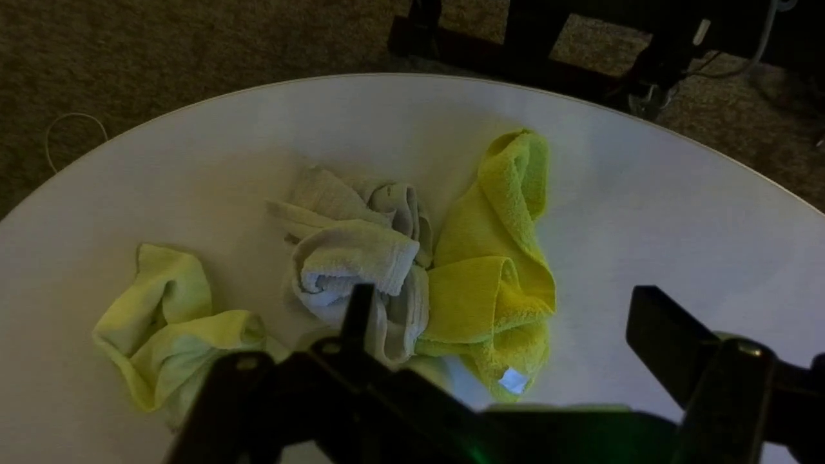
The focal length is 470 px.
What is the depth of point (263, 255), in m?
0.489
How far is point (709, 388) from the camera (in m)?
0.093
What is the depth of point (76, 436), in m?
0.558
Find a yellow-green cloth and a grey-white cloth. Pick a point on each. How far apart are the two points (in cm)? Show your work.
Yellow-green cloth: at (491, 279), depth: about 38.5 cm
Grey-white cloth: at (353, 220), depth: about 42.1 cm
Difference in the image plane: about 12.7 cm
Depth difference = 42.1 - 38.5 = 3.6 cm
Distance = sqrt(difference in the image plane^2 + depth difference^2) = sqrt(12.7^2 + 3.6^2) = 13.2 cm
